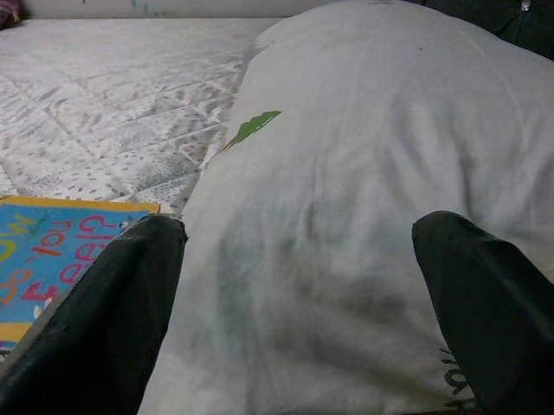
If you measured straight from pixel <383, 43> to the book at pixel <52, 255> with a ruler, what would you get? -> 13.7 inches
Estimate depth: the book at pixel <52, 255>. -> 13.1 inches
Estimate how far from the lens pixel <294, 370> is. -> 8.0 inches
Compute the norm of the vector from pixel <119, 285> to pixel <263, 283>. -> 5.5 inches
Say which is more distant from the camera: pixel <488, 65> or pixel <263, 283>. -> pixel <488, 65>
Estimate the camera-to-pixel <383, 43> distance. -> 11.0 inches
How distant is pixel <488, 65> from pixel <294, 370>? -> 9.3 inches
